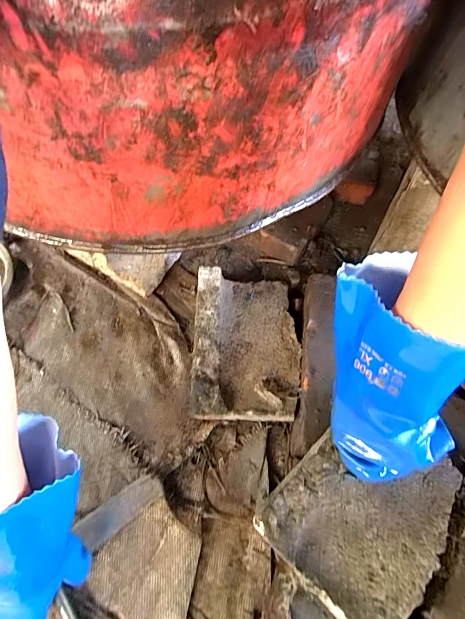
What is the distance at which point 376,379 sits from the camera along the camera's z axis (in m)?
0.26

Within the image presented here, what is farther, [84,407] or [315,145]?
[84,407]

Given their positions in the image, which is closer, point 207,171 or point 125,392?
point 207,171

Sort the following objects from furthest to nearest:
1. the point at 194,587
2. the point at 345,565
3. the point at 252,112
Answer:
1. the point at 194,587
2. the point at 345,565
3. the point at 252,112

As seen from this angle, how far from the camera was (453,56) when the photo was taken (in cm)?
33.4

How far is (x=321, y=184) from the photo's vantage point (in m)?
0.35

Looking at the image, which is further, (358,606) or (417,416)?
(358,606)

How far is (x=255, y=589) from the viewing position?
0.38 metres

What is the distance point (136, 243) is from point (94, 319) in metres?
0.23

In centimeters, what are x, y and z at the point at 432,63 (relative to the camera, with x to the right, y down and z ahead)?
(19.7, -24.2, 35.8)

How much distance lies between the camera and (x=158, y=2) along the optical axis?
16.8 cm

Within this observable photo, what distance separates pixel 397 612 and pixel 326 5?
1.472 ft

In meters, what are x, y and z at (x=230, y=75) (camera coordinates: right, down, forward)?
(-0.001, -0.133, 0.206)

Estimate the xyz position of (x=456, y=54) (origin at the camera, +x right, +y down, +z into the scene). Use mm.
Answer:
(203, -232, 330)

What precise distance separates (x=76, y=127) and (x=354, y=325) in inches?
8.86

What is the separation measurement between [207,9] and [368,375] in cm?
24.2

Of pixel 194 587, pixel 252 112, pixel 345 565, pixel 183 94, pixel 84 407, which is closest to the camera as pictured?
pixel 183 94

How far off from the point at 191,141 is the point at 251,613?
1.462ft

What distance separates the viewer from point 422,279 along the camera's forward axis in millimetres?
203

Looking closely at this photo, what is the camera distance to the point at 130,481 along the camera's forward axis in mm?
421

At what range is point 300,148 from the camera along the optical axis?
28.3 cm

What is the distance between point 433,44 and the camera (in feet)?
1.16

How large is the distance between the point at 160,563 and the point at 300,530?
0.547 feet
